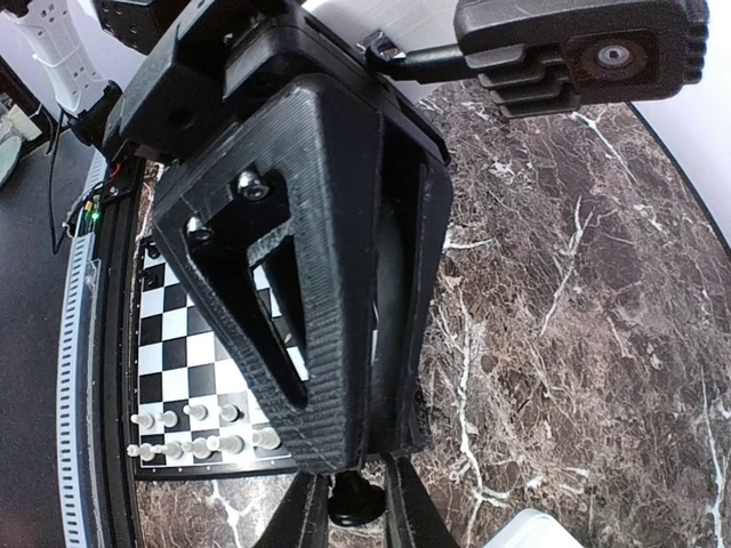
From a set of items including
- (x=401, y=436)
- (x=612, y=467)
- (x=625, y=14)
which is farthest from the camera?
(x=612, y=467)

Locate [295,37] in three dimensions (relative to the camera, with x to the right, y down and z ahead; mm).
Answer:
(-12, -47, 67)

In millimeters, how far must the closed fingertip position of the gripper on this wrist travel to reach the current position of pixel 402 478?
19

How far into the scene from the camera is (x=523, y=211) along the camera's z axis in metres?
0.38

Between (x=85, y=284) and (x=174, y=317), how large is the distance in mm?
185

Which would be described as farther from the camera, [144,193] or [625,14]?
[144,193]

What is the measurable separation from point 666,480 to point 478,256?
0.29 metres

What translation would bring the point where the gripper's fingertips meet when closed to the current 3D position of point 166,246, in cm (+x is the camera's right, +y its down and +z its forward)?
(-5.0, -5.9, 0.1)

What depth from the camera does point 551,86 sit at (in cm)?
7.4

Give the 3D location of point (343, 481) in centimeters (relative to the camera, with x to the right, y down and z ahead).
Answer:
(-0.3, 4.8, 8.3)

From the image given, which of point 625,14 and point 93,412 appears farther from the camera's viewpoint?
point 93,412

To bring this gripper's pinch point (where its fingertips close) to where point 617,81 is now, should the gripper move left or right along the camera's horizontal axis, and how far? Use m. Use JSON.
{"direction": "right", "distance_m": 0.059}

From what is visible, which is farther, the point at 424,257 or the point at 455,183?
the point at 455,183

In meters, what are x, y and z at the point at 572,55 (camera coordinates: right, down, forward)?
(0.045, -0.045, 0.064)

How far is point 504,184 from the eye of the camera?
0.40 metres

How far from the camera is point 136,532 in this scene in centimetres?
29.7

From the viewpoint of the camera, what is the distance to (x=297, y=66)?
0.07 meters

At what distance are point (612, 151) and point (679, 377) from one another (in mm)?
278

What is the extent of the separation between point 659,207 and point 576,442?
28.6 cm

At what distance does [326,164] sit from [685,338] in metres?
0.41

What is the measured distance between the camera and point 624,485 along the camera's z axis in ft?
0.82

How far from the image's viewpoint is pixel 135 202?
1.596ft

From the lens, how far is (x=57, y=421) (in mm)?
359

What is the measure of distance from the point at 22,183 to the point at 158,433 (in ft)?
2.17

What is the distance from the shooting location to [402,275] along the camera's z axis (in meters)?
0.10

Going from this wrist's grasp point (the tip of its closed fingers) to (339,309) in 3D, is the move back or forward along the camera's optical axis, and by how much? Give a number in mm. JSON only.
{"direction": "back", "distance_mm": 21}

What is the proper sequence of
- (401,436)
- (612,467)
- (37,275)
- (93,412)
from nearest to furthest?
1. (401,436)
2. (612,467)
3. (93,412)
4. (37,275)
